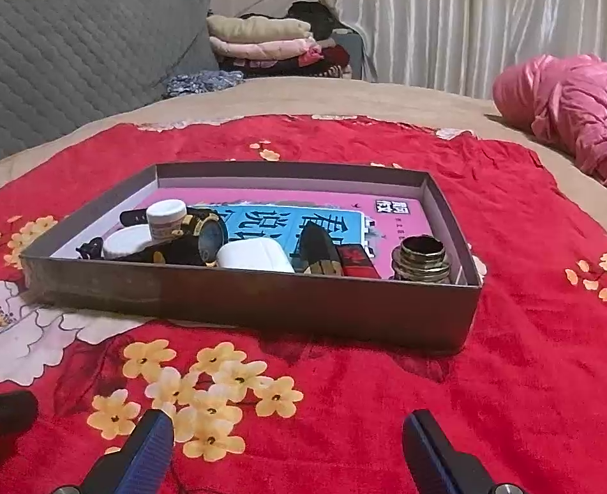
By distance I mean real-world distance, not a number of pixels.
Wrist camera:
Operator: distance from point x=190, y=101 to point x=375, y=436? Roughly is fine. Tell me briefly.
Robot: ~1.17 meters
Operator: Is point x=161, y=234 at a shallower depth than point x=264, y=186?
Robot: Yes.
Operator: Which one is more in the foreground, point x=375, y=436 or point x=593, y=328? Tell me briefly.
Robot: Point x=375, y=436 is in front.
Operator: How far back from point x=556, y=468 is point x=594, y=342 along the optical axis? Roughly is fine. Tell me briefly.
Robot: Roughly 0.08 meters.
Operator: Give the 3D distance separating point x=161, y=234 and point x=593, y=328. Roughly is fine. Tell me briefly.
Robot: Roughly 0.30 meters.
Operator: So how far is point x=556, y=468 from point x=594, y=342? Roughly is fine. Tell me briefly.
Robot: 0.12 meters
